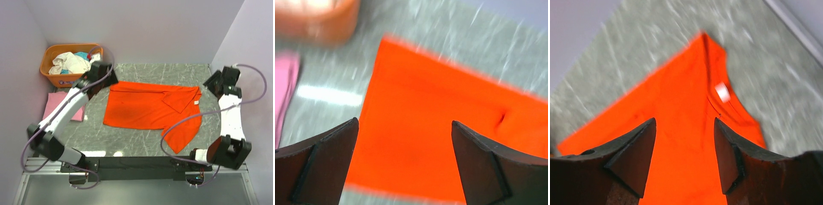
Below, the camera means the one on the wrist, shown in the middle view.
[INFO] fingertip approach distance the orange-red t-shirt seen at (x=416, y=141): 0.105 meters.
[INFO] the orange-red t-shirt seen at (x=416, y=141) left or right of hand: Right.
